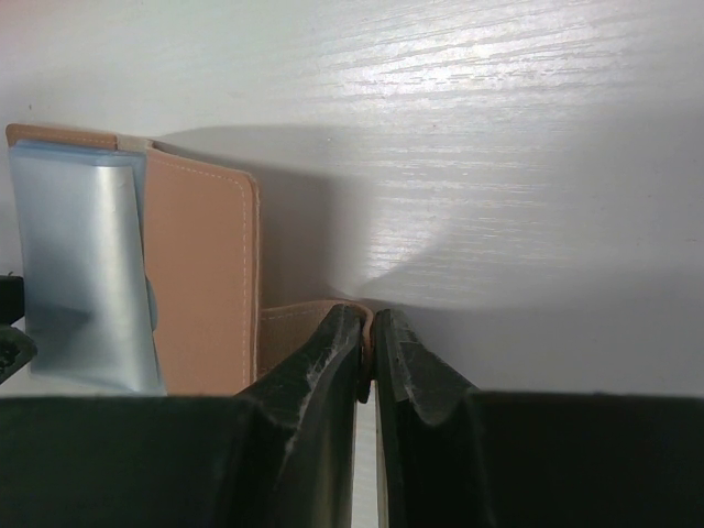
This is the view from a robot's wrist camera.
depth to the point at (513, 505) (cm)	2.9
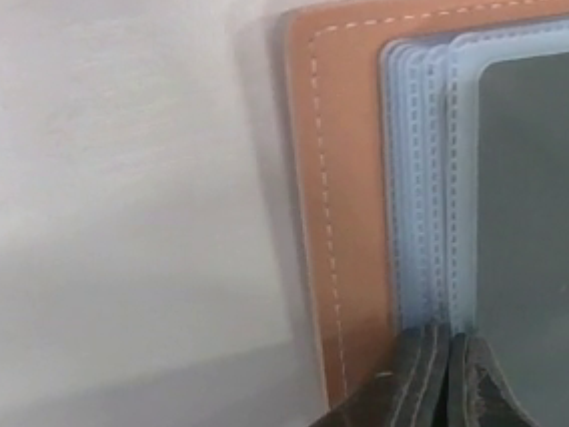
depth to the point at (129, 171) (cm)	12.9
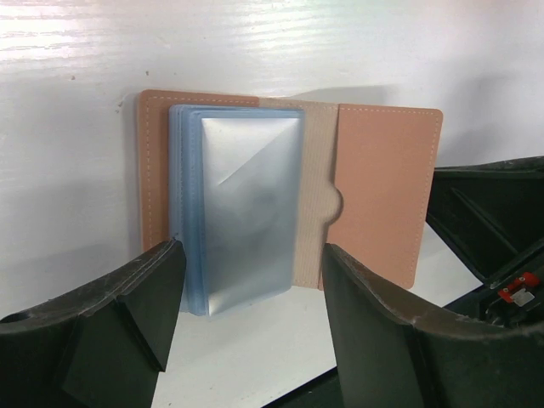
depth to the point at (365, 209) (cm)	19.9
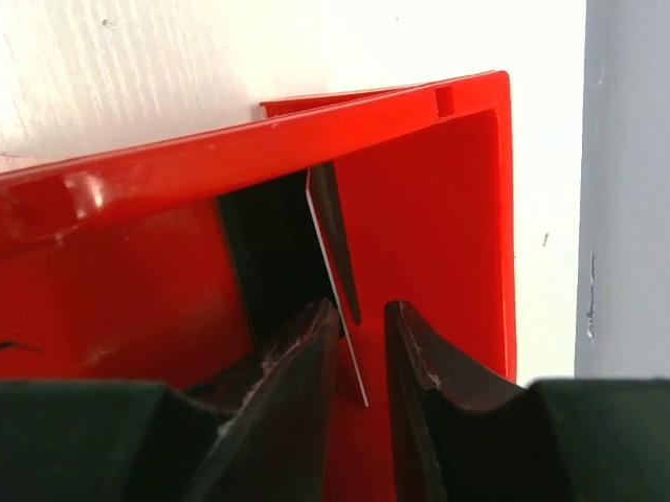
depth to the point at (421, 54) (cm)	21.9
